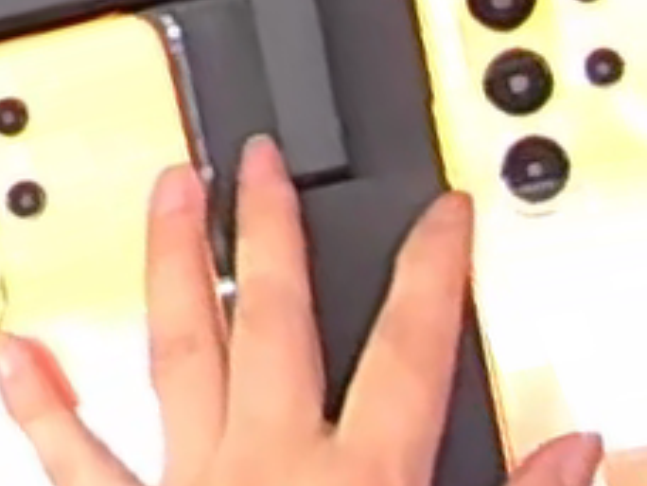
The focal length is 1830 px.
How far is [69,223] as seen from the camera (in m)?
0.425

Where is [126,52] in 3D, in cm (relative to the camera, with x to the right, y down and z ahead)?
(-4.6, -4.4, 42.6)

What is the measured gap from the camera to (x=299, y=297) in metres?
0.399

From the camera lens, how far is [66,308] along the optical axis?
0.424 m

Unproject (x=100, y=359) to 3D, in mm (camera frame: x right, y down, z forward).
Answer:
(-51, 27, 423)

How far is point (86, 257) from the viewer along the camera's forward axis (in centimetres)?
42.4

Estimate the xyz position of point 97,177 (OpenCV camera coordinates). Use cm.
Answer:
(-5.2, -1.5, 42.5)

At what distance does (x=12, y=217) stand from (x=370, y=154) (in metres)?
0.084

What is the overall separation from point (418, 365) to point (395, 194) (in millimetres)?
55

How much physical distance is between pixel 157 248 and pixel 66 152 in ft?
0.118

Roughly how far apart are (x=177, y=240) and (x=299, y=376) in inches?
1.68

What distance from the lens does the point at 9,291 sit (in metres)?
0.422

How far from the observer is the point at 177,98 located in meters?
0.425

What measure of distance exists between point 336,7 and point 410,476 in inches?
4.48

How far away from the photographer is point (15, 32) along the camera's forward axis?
426 mm

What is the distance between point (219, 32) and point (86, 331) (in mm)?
77

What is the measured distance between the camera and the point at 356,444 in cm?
37.5

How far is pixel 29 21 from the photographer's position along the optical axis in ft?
1.399
